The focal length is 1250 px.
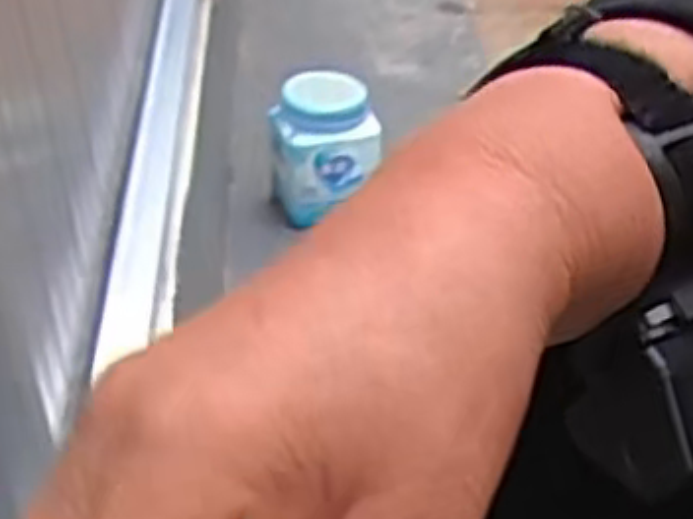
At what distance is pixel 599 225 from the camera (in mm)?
255

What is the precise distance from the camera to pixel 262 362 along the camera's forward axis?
0.21 m

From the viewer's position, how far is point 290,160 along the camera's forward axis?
1103 mm

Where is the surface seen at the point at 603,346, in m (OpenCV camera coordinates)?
(0.059, 0.020, 0.287)

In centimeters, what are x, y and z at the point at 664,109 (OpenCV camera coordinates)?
(7.2, -3.4, 28.4)

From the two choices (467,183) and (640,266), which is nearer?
(467,183)

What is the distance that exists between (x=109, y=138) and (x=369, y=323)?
66.4cm

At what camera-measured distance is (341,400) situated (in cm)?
20.6

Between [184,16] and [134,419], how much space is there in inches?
35.96

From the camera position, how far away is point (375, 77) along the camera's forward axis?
1383 millimetres

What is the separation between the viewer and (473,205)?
238 mm

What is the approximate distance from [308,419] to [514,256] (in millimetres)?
54

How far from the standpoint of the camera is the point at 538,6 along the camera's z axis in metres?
1.89

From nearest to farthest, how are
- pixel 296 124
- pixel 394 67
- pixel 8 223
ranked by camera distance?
pixel 8 223, pixel 296 124, pixel 394 67

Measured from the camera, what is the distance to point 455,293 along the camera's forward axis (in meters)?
0.22

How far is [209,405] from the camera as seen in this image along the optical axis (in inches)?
7.96

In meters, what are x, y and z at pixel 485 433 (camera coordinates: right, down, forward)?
(0.024, 0.030, 0.218)

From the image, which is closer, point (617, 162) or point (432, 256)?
point (432, 256)

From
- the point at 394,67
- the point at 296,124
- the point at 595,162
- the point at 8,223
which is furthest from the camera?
the point at 394,67

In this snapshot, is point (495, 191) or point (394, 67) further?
point (394, 67)

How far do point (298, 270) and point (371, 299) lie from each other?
20mm
